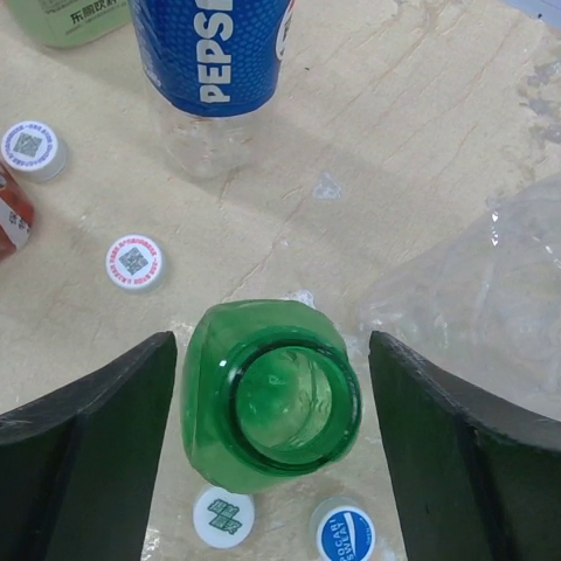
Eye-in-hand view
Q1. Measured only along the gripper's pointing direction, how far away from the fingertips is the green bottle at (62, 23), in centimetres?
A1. 18.1 centimetres

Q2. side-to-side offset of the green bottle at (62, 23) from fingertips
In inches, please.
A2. left 4.4 inches

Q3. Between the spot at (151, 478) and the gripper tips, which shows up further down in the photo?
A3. the spot at (151, 478)

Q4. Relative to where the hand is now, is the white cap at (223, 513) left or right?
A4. left

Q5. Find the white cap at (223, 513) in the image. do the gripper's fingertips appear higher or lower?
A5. higher

